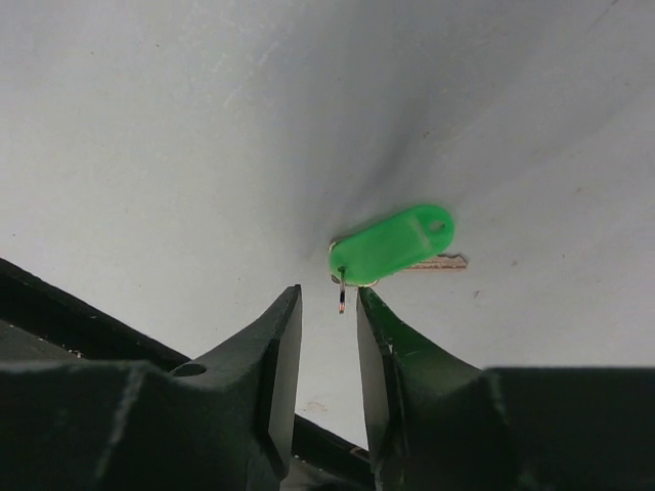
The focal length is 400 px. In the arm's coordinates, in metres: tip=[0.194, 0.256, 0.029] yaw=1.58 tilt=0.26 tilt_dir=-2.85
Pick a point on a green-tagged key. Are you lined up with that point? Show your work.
Green-tagged key: at (394, 242)
Spot straight below the gripper: (331, 271)
Gap right in the picture: about 0.023 m
Gap up in the picture: about 0.016 m
Picture right, in the arm's axes = (cos(yaw), sin(yaw)) = (cos(1.58), sin(1.58)) = (-0.009, 1.000)
Picture up, in the arm's axes = (-sin(yaw), cos(yaw)) = (-1.000, -0.009)
Move = gap right * picture right + gap up * picture up = 0.023 * (-0.009, 1.000) + 0.016 * (-1.000, -0.009) = (-0.016, 0.023) m
Goal = tip + move = (0.194, 0.256) + (-0.016, 0.023) = (0.178, 0.279) m
Length of the move = sqrt((-0.016)^2 + 0.023^2) = 0.028 m
Lined up (within 0.02 m)? 0.028 >= 0.02, so no
